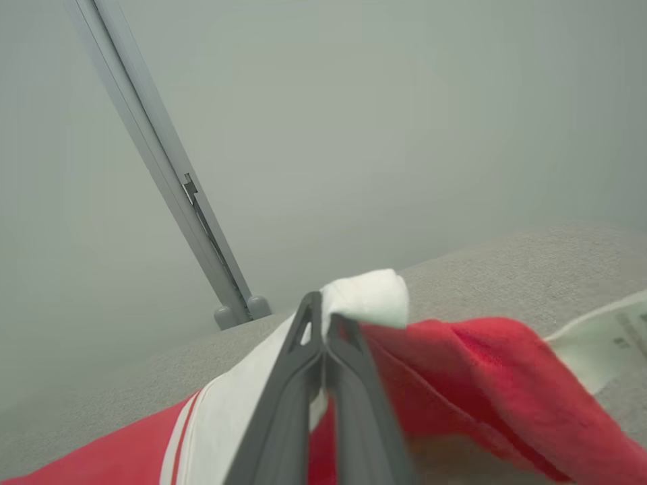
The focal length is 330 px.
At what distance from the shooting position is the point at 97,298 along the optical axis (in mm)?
612

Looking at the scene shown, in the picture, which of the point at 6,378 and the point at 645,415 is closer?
the point at 645,415

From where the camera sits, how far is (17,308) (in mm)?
597

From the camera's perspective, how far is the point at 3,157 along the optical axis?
1.704ft

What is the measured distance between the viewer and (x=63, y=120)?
518 mm

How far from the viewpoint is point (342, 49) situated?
536mm

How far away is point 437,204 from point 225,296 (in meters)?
0.45

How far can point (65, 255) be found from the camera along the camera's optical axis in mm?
580

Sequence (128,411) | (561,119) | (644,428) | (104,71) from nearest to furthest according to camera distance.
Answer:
(644,428), (128,411), (104,71), (561,119)

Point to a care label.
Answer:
(629, 329)

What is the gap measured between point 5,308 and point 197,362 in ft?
1.84

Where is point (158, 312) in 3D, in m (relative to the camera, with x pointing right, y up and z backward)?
(-0.327, -0.138, -0.639)

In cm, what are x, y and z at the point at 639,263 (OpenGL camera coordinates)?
(25.6, -1.7, -26.5)

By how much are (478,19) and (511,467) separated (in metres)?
0.62

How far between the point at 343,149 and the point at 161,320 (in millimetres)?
479

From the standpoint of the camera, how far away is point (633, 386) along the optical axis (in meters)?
0.17

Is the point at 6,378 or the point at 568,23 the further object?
the point at 6,378

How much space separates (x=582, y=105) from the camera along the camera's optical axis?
23.73 inches
